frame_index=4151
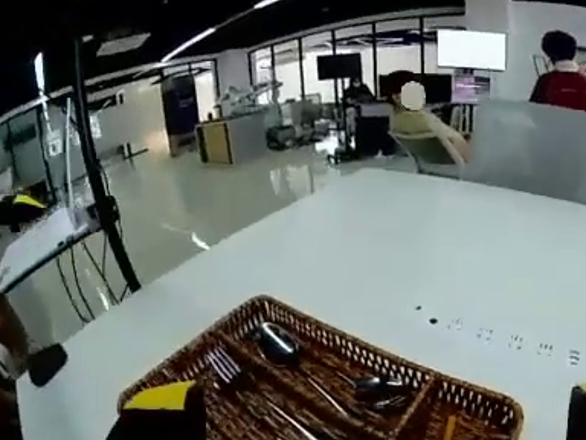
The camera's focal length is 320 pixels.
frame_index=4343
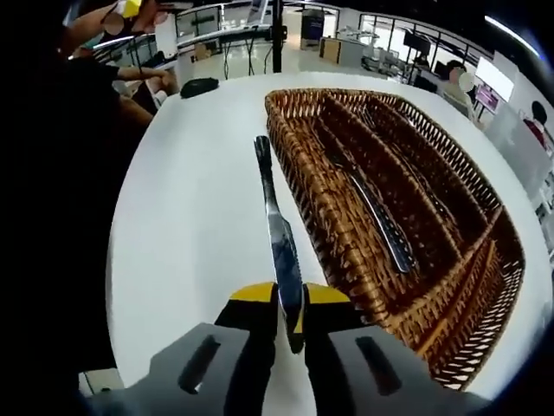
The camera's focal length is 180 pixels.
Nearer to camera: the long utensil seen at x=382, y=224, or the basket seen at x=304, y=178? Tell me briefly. The basket is nearer.
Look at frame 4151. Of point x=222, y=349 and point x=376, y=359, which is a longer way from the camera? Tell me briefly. Point x=222, y=349 is deeper.
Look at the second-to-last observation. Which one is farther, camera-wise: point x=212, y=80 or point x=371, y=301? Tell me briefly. It would be point x=212, y=80.
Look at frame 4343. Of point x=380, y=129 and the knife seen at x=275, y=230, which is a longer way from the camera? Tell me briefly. It would be point x=380, y=129.
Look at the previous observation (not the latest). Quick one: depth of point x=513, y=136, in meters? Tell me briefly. Close to 0.835 m.
